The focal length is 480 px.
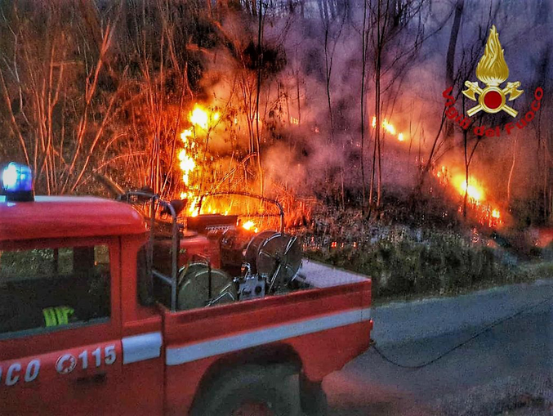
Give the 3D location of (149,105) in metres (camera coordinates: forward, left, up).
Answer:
(7.29, 1.95, 1.56)

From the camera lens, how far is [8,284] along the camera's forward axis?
277 cm

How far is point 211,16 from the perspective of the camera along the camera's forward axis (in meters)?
7.98

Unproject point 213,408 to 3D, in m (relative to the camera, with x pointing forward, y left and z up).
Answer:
(2.75, 0.36, -1.16)

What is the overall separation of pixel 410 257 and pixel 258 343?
5772 millimetres

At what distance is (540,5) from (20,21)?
34.8 feet

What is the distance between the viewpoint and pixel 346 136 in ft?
34.0

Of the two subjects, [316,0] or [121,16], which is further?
[316,0]

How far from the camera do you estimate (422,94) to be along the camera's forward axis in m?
10.7

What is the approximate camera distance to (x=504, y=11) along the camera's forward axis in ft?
34.3

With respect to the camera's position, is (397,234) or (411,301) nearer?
(411,301)

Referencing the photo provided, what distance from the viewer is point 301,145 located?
968 cm

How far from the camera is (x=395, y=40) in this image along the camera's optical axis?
1014 cm

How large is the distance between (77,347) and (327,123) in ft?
27.5

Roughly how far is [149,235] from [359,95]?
8.17m

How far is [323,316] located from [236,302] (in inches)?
27.2

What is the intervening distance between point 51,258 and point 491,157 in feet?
34.6

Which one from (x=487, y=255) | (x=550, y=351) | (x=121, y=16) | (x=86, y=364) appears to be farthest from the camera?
(x=487, y=255)

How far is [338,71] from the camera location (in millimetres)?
10078

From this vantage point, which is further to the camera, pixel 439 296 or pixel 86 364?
pixel 439 296

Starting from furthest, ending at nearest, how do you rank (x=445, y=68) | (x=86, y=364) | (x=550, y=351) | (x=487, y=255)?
1. (x=445, y=68)
2. (x=487, y=255)
3. (x=550, y=351)
4. (x=86, y=364)

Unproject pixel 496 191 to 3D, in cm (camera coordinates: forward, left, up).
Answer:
(1123, -519, 39)

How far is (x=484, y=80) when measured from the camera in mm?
9664
